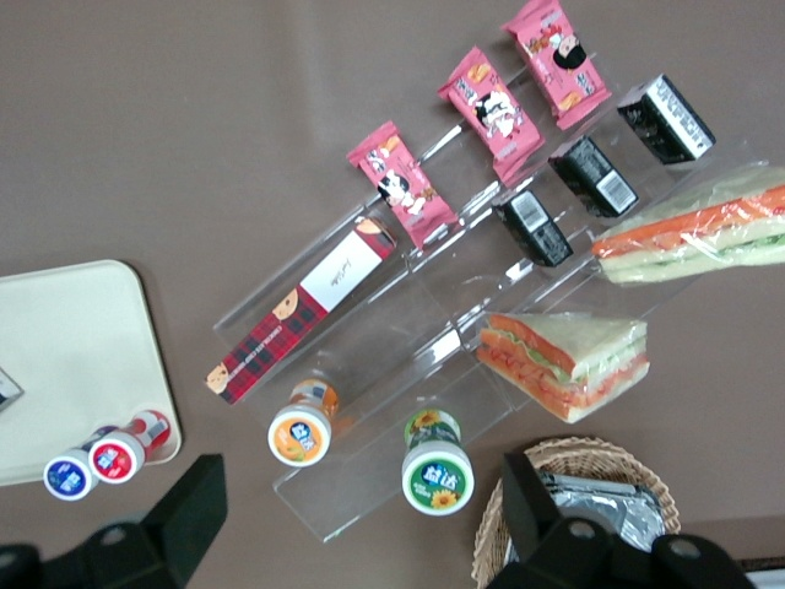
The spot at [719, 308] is 0.000 m above the tabletop.
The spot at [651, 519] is 0.086 m above the tabletop.
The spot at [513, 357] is 0.196 m above the tabletop.
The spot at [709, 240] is 0.220 m above the tabletop.
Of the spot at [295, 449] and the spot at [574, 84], the spot at [574, 84] is lower.
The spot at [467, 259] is 0.000 m above the tabletop.
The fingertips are 0.416 m off the tabletop.
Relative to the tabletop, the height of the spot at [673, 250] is 0.202 m.
